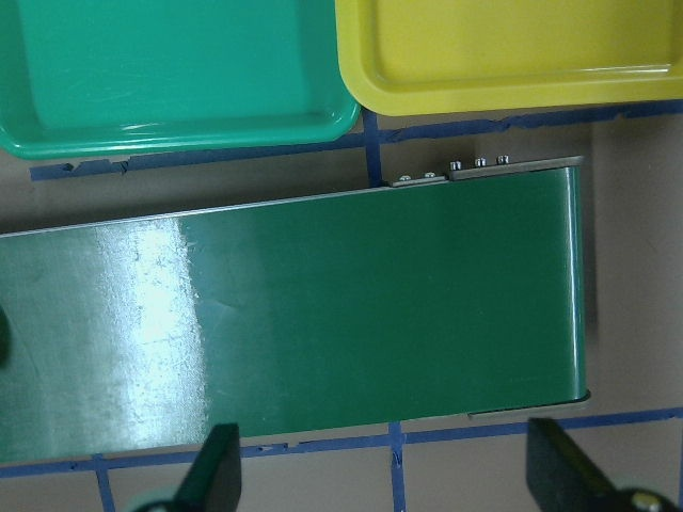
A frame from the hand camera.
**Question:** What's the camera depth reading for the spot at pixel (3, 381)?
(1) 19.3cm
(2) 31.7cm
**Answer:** 2

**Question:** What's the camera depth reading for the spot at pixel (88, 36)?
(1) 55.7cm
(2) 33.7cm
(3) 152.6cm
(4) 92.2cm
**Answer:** 2

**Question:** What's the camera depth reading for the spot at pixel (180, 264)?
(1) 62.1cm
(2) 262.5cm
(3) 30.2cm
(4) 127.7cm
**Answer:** 3

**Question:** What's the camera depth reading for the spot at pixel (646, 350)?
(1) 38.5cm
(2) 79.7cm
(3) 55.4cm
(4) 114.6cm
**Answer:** 1

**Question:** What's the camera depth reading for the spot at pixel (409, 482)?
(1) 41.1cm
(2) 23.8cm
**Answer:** 1

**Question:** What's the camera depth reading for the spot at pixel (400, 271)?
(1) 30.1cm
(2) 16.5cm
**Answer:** 1

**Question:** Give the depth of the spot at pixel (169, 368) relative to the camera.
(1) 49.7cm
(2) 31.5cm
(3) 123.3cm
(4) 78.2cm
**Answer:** 2

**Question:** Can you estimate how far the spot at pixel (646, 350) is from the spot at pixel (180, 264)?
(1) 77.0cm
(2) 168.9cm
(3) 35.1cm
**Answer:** 3

